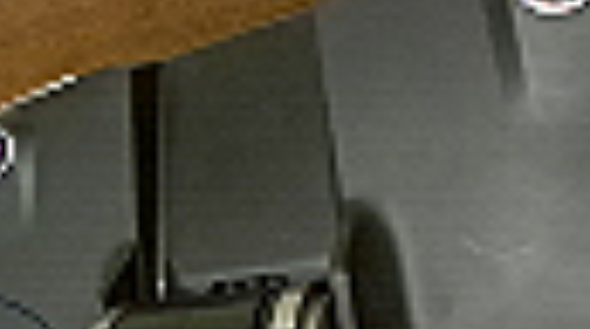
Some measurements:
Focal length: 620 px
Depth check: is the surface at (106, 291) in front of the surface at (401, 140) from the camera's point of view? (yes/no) no
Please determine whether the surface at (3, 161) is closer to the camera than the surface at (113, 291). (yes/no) no
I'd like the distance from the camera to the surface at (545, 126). around 16.9 inches
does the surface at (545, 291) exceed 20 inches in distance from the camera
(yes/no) no
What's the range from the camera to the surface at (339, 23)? around 19.6 inches
